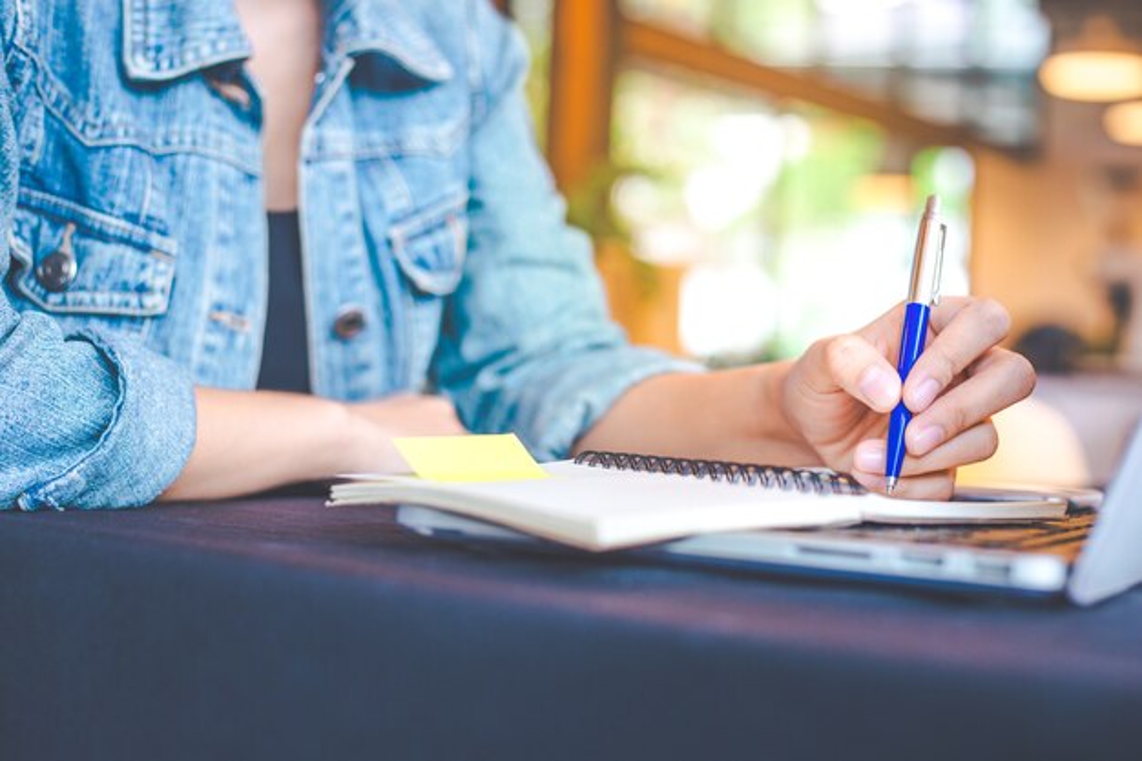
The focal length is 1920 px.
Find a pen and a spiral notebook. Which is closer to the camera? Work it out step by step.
Pen: at (914, 327), depth ≈ 94.6 cm
Spiral notebook: at (674, 502), depth ≈ 75.3 cm
Compare the depths: 75.3 < 94.6
Closer to the camera: spiral notebook
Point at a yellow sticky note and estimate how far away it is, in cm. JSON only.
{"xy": [469, 458], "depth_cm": 84.4}
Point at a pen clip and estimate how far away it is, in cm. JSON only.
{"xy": [938, 265], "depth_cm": 97.2}
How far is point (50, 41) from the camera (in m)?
1.135
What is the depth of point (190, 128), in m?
1.210
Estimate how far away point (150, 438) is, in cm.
93.0
